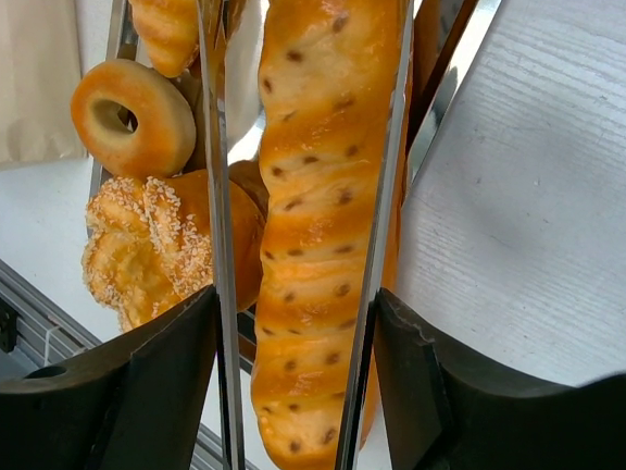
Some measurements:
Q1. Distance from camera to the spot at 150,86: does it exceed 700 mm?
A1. nope

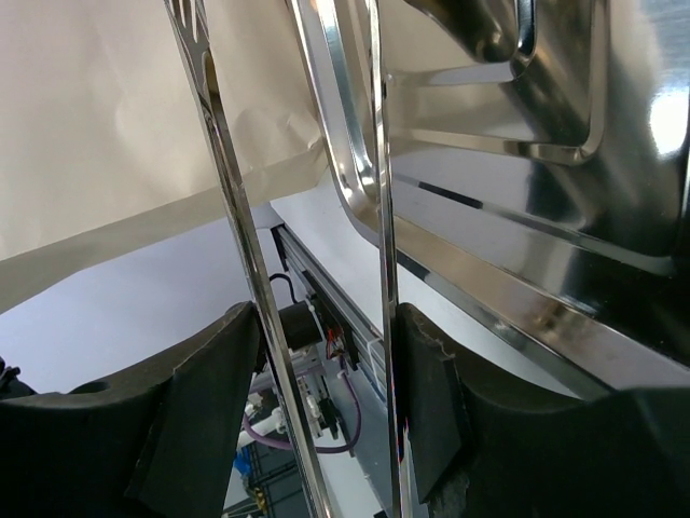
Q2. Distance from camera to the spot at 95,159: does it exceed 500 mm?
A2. nope

